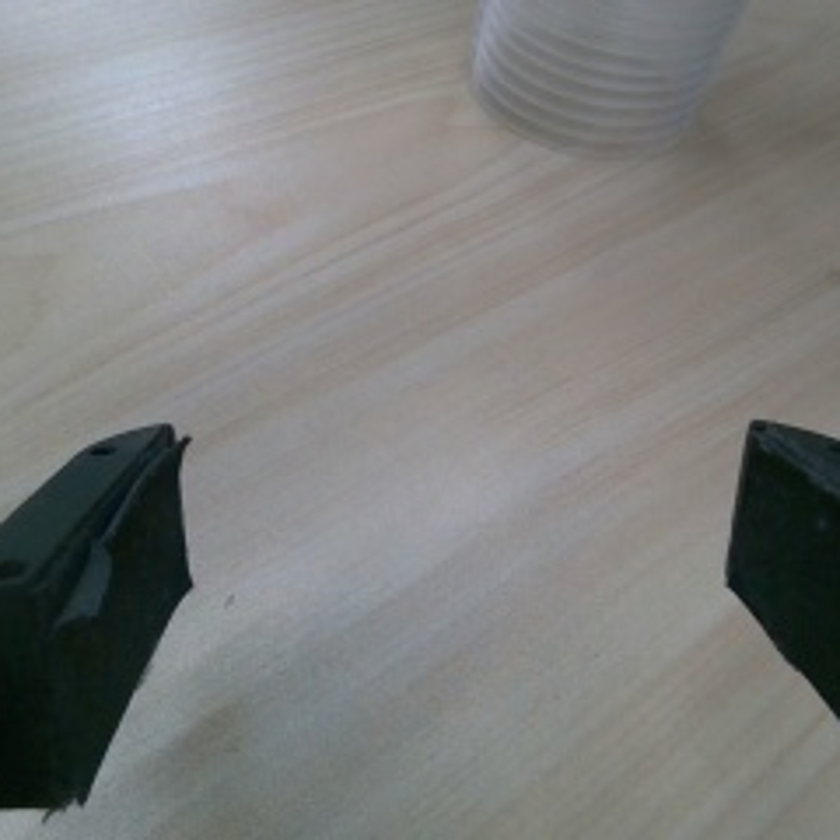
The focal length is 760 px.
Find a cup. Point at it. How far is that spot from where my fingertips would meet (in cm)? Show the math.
Where the fingertips would meet: pixel (450, 471), depth ≈ 11.4 cm
Cup: pixel (593, 68), depth ≈ 19.7 cm
Forward = object depth - fingertip depth = 19.7 - 11.4 = 8.3 cm
Right of the fingertips ≈ 4.4 cm
Down from the fingertips ≈ -9.9 cm
Straight-line distance = √(forward² + right² + down²) = √(8.3² + 4.4² + (-9.9)²) = 13.6 cm
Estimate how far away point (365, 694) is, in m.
0.129
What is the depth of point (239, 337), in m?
0.168
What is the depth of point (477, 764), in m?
0.125
